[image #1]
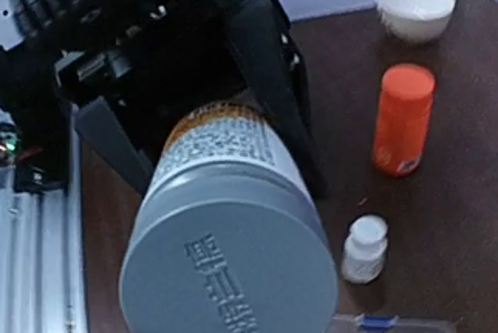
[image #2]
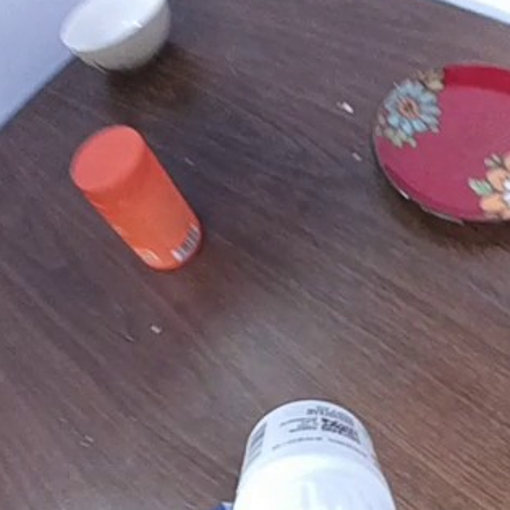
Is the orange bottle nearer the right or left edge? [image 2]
left
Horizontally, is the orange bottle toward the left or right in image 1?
right
